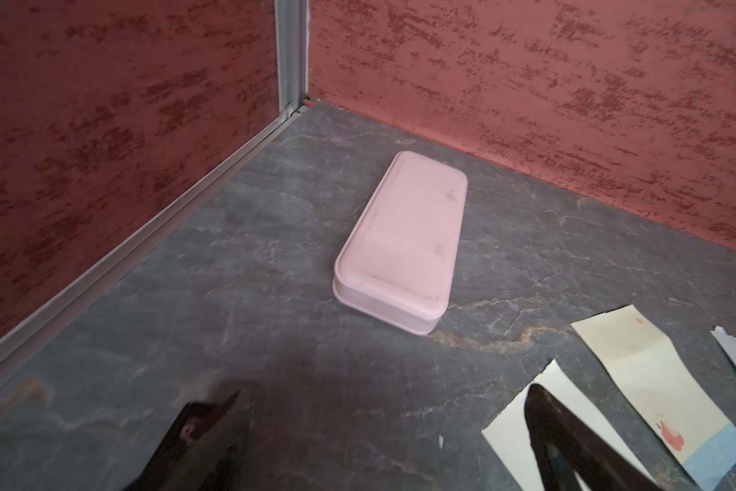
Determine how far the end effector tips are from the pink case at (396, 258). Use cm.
13.0 centimetres.

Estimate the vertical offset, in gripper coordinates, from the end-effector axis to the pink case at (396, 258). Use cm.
Down: 2.0 centimetres.

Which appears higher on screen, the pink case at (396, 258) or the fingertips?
The pink case at (396, 258).

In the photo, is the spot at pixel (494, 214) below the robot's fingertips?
No.

